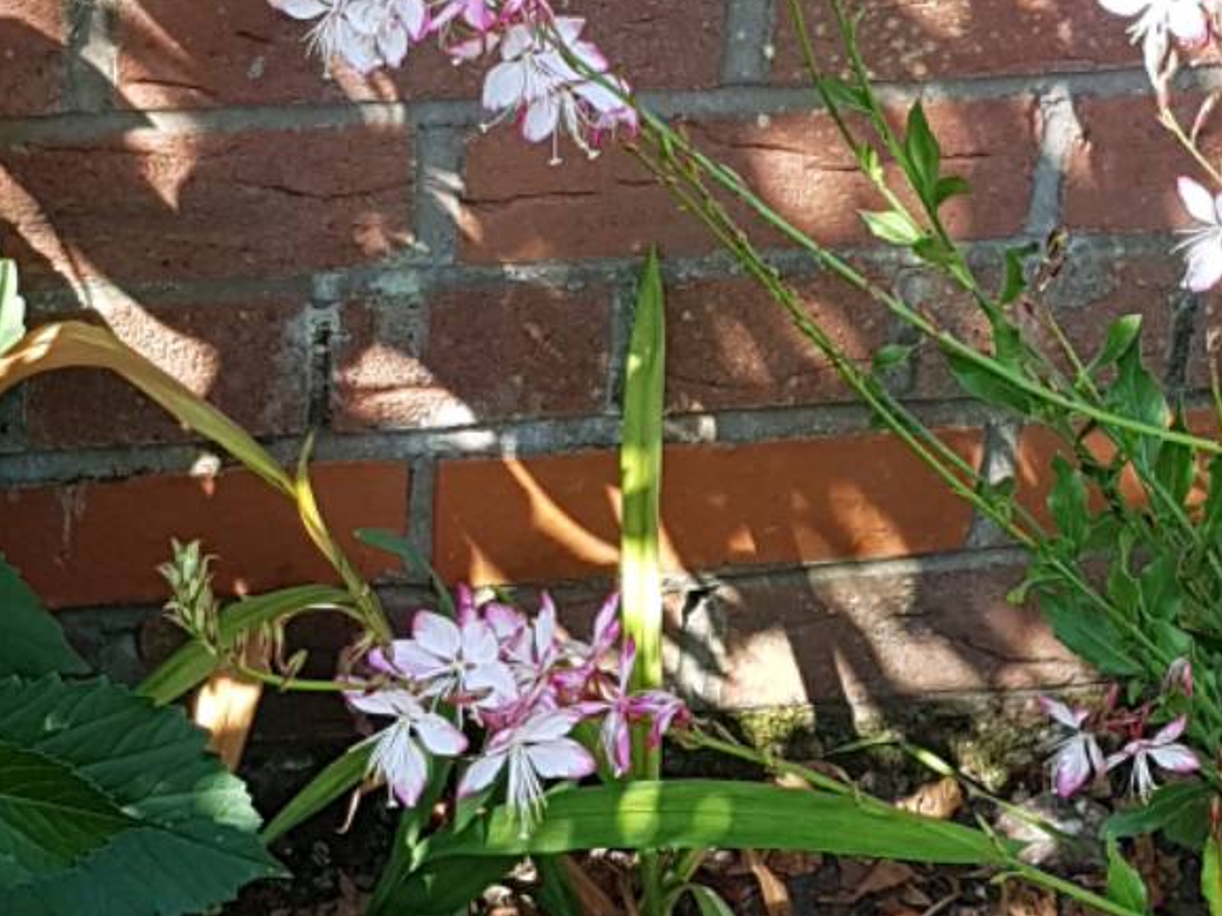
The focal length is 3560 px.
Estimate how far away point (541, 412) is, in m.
1.42
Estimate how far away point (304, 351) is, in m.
1.38
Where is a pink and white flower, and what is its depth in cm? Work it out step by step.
Pixel: (406, 741)
Edge pixels: (385, 689), (421, 796)
Apparent size = √((421 - 385)² + (796 - 689)²) = 113 px
Actual size ≈ 3.7 cm
Depth = focal length × actual size / apparent size = 3560 × 3.7 / 113 = 116.6 cm
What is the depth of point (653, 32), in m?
1.33
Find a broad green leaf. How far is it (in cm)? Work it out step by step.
Pixel: (720, 824)
Edge pixels: (437, 836), (999, 845)
Apparent size = √((999 - 437)² + (845 - 836)²) = 562 px
Actual size ≈ 19.3 cm
Depth = focal length × actual size / apparent size = 3560 × 19.3 / 562 = 122.3 cm
